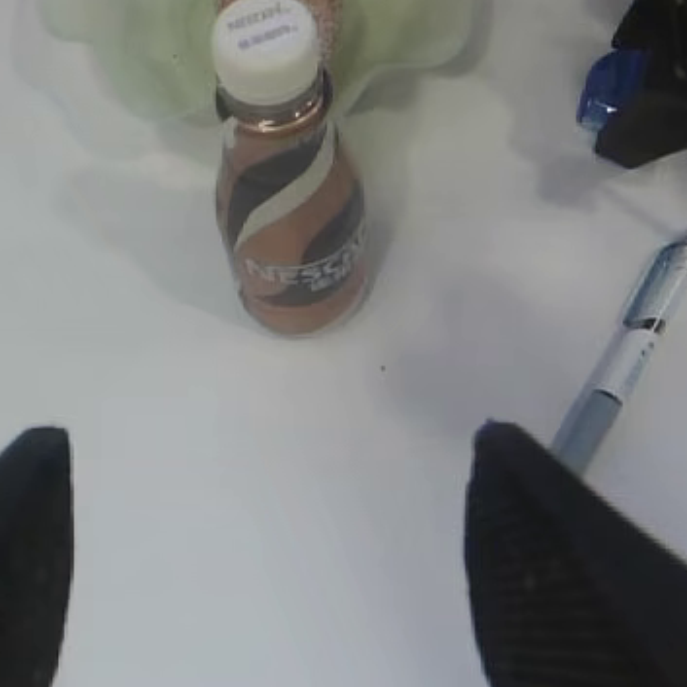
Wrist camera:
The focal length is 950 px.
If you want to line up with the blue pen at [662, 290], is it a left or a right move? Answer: Right
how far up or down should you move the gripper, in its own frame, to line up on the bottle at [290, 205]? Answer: 0.032 metres down
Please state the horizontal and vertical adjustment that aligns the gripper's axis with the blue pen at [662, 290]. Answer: 0.162 metres right / 0.086 metres down
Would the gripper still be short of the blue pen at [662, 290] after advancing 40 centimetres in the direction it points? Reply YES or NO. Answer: NO
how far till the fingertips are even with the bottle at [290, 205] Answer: 0.206 metres
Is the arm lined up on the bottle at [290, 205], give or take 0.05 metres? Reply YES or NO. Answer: YES
